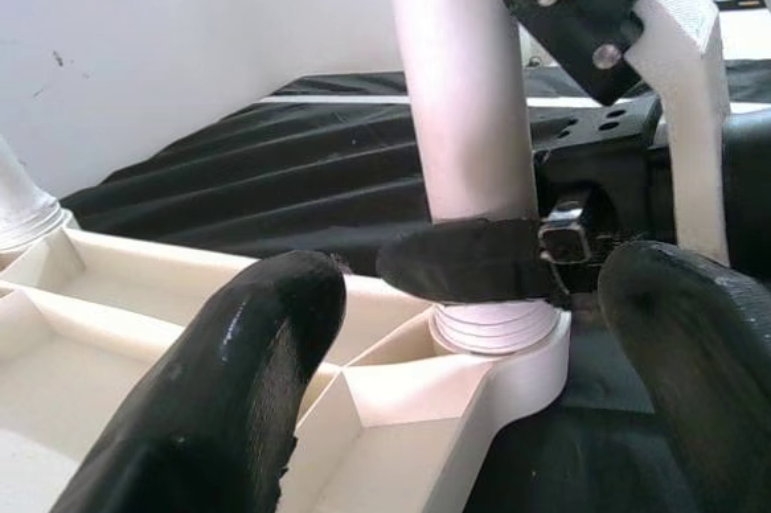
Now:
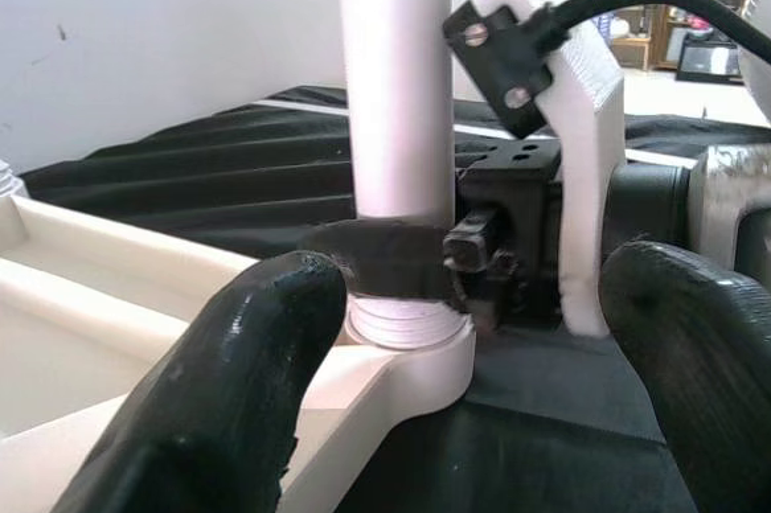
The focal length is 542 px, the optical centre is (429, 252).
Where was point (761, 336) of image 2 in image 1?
on the gripper
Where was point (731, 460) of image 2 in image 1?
on the gripper
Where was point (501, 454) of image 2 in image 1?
[582, 450]
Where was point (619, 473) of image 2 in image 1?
hidden
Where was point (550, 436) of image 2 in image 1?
[631, 426]
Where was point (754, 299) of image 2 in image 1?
on the gripper
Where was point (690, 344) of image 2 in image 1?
on the gripper
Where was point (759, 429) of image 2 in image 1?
on the gripper
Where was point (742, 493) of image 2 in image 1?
on the gripper
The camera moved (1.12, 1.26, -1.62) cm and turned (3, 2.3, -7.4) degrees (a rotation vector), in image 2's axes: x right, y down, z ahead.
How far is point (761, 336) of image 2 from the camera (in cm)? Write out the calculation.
In image 1: it moves with the camera, so can't triangulate
Depth by eye ≈ 6.4 cm
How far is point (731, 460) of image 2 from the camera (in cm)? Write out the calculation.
In image 1: it moves with the camera, so can't triangulate
Depth by eye ≈ 6.5 cm
